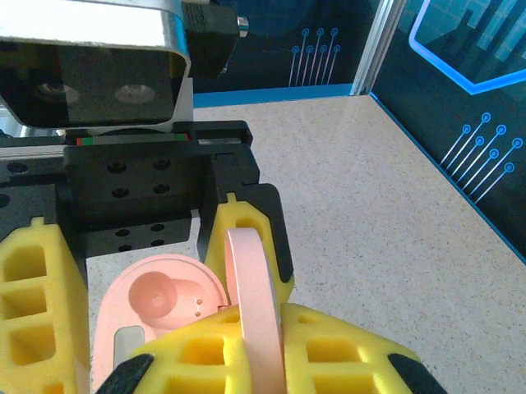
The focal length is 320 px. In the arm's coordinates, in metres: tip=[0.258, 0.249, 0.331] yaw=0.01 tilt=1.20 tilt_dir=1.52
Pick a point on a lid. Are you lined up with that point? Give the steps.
Lid: at (250, 287)
Spot straight below the gripper: (268, 319)
Offset right in the image ≈ -0.007 m
Offset up in the image ≈ -0.002 m
Image right, in the arm's axes = (cos(yaw), sin(yaw)) = (cos(0.01), sin(0.01)) = (1.000, 0.010)
Image up, in the arm's axes = (-sin(yaw), cos(yaw)) = (-0.010, 1.000)
Move = offset right × image right + offset up × image up = -0.007 × (1.000, 0.010) + (-0.002) × (-0.010, 1.000) = (-0.007, -0.002) m
Target = tip + move = (0.258, 0.249) + (-0.007, -0.002) = (0.251, 0.247) m
Length of the move = √((-0.007)² + (-0.002)²) = 0.007 m
Lined up (within 0.02 m)? 0.007 < 0.02, so yes
